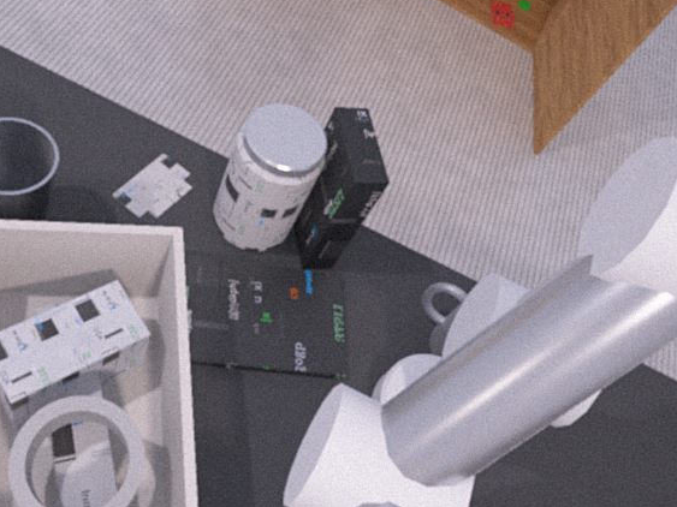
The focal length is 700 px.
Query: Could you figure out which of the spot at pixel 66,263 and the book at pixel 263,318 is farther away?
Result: the book at pixel 263,318
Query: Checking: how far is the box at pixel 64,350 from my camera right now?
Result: roughly 56.7 centimeters
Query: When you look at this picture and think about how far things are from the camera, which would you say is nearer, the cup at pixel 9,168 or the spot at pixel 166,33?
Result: the cup at pixel 9,168
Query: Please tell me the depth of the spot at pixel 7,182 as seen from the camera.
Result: roughly 68.5 centimeters
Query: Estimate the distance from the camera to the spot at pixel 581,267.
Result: roughly 42.9 centimeters
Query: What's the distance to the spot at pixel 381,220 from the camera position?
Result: roughly 179.4 centimeters
